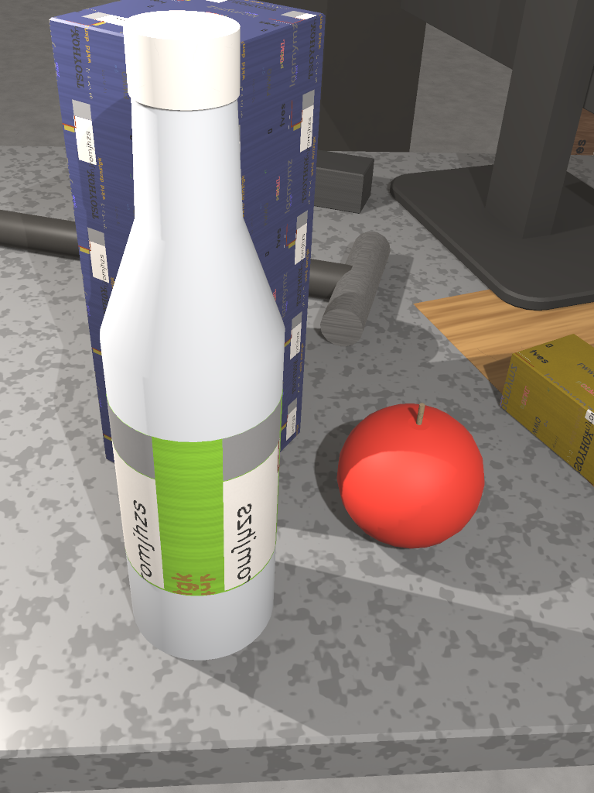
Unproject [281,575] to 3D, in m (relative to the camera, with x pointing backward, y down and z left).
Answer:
(-0.364, 0.080, 0.007)

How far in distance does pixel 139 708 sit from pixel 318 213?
0.448 metres

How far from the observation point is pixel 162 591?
0.306 m

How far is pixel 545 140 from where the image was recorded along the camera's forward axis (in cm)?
57.3

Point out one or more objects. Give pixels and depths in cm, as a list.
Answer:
- bottle (192, 352): 24.2 cm

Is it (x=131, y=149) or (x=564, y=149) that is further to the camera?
(x=564, y=149)

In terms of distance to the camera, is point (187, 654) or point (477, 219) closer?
point (187, 654)

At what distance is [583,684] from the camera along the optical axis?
327 millimetres

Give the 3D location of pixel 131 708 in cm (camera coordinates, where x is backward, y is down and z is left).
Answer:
(-31.0, 11.8, 6.3)

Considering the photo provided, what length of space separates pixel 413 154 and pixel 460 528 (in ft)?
1.651

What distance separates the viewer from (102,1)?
13.793 ft

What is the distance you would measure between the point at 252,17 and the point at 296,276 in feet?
0.365

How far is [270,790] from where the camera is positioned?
1007 mm

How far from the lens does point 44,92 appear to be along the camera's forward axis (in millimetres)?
3035

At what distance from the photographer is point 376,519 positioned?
35.2cm

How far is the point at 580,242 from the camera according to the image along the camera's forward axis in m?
0.618

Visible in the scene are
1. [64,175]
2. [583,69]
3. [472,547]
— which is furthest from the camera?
[64,175]

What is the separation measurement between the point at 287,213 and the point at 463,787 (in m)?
0.905
